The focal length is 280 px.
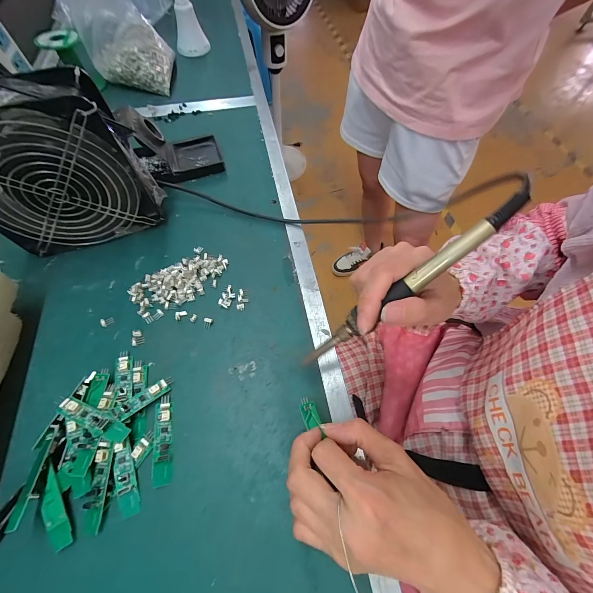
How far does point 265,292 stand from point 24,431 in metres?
0.24

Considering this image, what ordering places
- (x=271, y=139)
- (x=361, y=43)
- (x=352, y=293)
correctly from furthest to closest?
(x=352, y=293), (x=361, y=43), (x=271, y=139)

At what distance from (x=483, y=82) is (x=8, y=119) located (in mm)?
661

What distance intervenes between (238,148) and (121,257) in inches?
9.15

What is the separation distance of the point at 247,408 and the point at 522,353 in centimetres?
23.7

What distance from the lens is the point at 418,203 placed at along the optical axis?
26.57 inches

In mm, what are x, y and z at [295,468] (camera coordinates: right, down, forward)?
(-1, 118, 189)

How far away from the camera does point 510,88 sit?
48.7 cm

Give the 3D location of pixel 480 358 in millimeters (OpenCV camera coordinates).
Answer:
(201, 68, 301)

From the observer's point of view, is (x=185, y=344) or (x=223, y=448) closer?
(x=223, y=448)

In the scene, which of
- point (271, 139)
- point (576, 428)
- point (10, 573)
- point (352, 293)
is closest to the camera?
point (576, 428)

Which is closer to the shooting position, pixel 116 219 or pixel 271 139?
pixel 116 219

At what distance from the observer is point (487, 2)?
16.33 inches

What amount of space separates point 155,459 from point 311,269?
23.0 centimetres

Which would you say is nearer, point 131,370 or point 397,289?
point 397,289

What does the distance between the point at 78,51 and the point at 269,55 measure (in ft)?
2.63

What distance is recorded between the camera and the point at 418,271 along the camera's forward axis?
199 mm

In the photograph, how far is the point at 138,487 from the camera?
220mm

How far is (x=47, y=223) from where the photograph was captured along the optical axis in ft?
0.95

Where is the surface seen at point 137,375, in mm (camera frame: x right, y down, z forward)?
(-149, 74, 258)

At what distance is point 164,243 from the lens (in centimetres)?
33.6

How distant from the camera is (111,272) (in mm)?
317

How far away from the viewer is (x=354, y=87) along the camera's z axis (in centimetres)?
64.2
